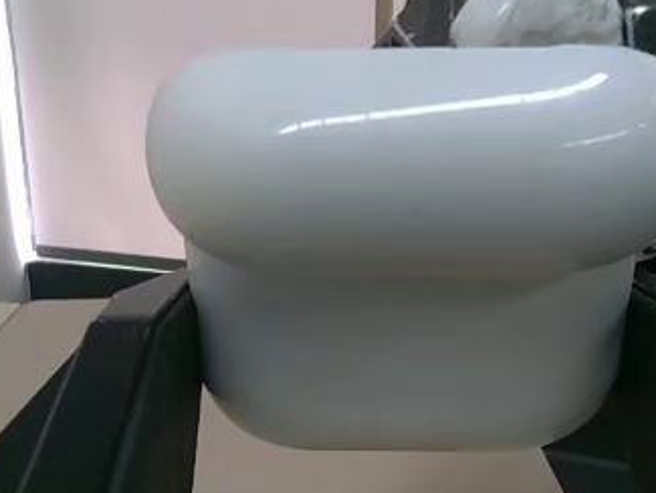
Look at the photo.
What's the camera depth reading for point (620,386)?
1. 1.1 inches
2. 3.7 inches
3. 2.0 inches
2. 3.7 inches
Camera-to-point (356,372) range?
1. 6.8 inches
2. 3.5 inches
2. 3.5 inches
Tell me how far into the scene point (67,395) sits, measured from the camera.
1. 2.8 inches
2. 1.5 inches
1. 2.8 inches
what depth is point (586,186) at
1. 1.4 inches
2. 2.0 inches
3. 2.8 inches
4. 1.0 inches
3. 2.8 inches
